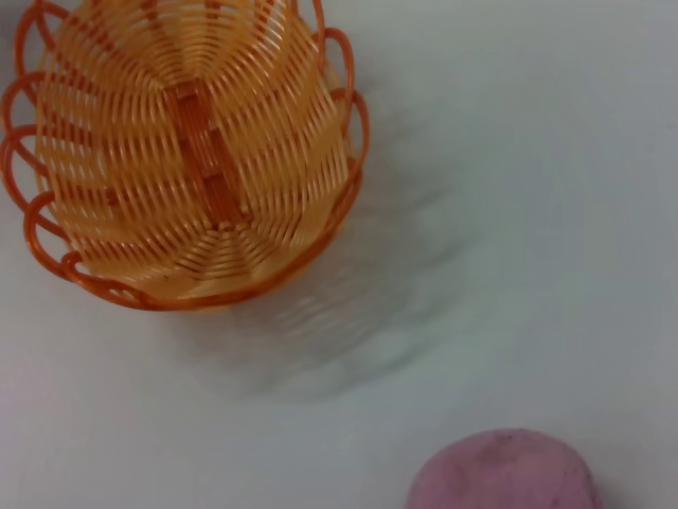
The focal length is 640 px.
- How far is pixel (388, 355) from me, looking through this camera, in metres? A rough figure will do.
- Estimated at 0.23m.
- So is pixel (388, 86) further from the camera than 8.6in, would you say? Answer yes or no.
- Yes.
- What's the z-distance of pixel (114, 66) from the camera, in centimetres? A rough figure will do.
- Maybe 28cm.
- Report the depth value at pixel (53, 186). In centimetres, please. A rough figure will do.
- I'd estimate 23cm.
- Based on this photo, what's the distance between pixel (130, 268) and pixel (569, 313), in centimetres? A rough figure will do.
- Approximately 15cm.
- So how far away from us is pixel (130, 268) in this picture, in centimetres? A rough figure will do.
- 22cm, roughly.
